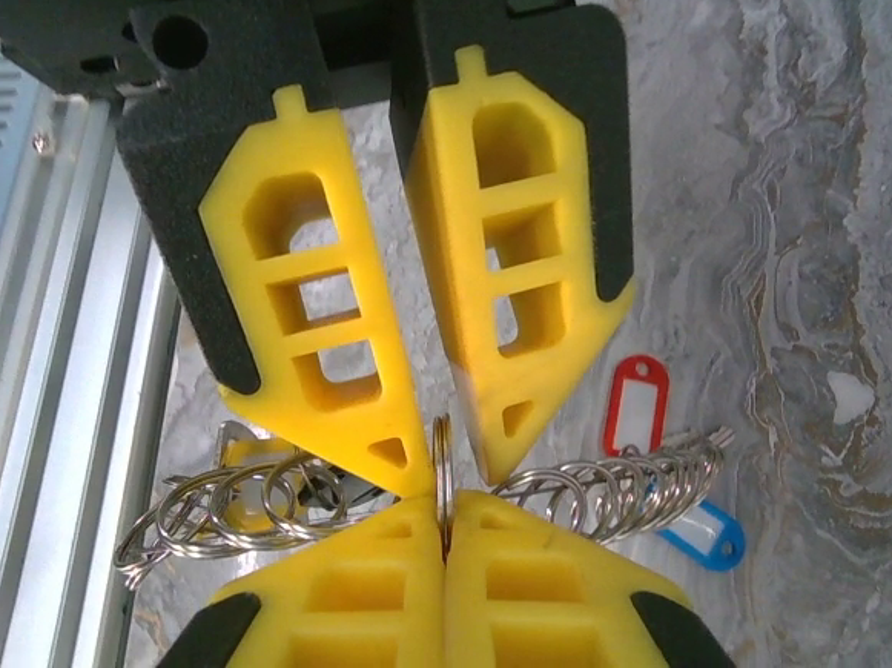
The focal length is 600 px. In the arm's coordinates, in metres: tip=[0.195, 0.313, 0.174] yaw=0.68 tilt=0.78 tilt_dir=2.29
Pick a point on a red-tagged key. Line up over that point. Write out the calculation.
Red-tagged key: at (639, 395)
Going straight down, the gripper lands at: (458, 518)
Error right in the image ≈ 0.077 m
Error up in the image ≈ 0.047 m
Image right, in the arm's axes = (cos(yaw), sin(yaw)) = (cos(0.68), sin(0.68)) = (0.778, 0.629)
Image up, in the arm's axes = (-sin(yaw), cos(yaw)) = (-0.629, 0.778)
Move = error right × image right + error up × image up = 0.077 × (0.778, 0.629) + 0.047 × (-0.629, 0.778) = (0.030, 0.085) m
Goal = tip + move = (0.195, 0.313) + (0.030, 0.085) = (0.225, 0.398) m
Length of the move = √(0.030² + 0.085²) = 0.090 m
Lined up before moving (within 0.02 m)? 0.090 ≥ 0.02, so no
